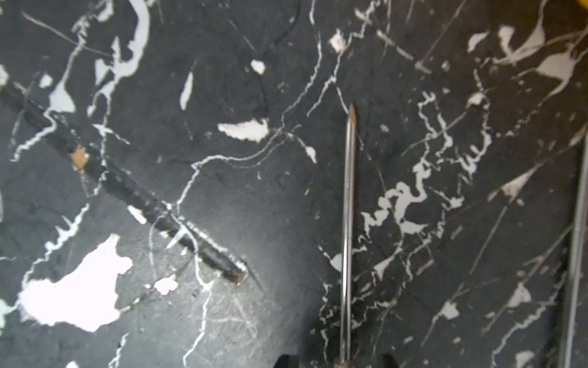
camera to pixel (1, 233) distance pls

Along the camera's viewing axis, pixel (1, 233) is 12.0 centimeters out.

What distance is there between pixel (1, 233) and pixel (325, 127)?

A string stretched from pixel (1, 233) to pixel (325, 127) would measure 11.1 centimeters.

Compute the norm of the vector from pixel (139, 220) to pixel (388, 5).

Measured in 3D, the distance from pixel (139, 220) to pixel (388, 5) is 9.8 centimeters.

